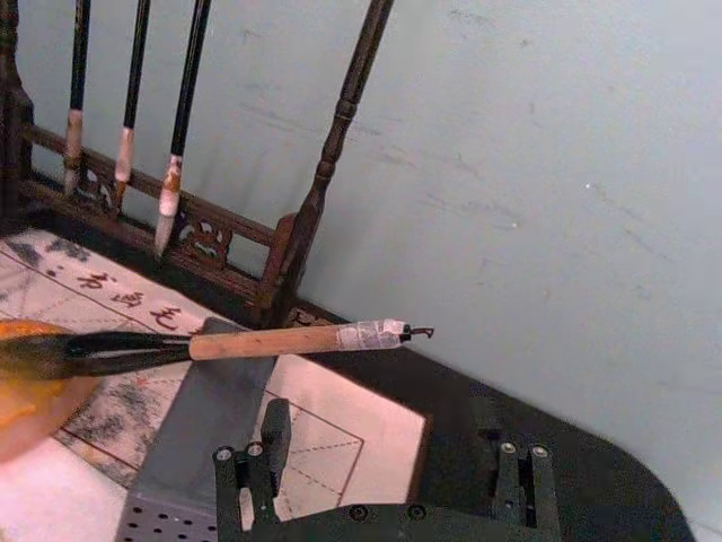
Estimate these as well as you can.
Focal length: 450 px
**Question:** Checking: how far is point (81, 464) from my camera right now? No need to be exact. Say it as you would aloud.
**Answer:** Twenty-four centimetres.

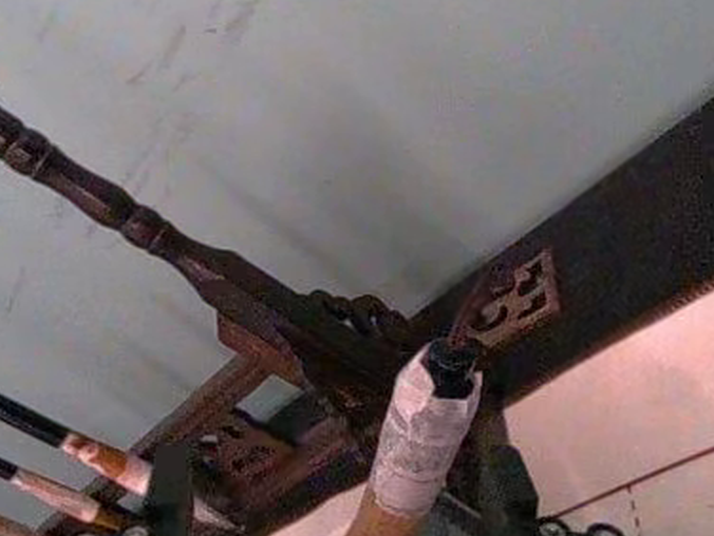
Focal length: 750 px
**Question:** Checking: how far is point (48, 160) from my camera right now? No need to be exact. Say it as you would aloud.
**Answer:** Twenty-one centimetres.

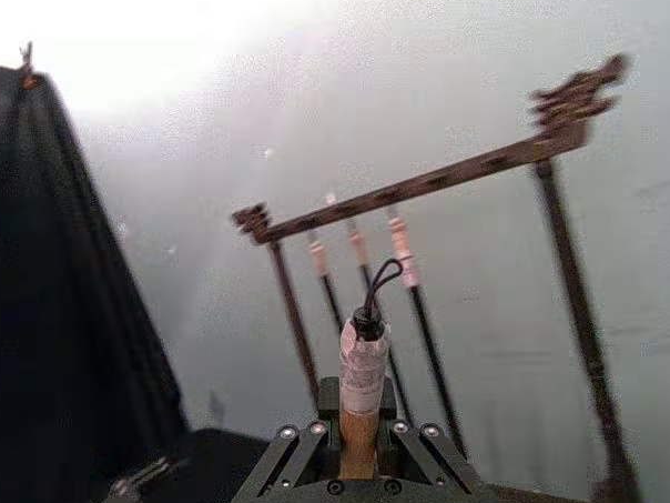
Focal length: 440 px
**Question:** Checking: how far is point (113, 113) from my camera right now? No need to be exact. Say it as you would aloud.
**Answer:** Eighty-two centimetres.

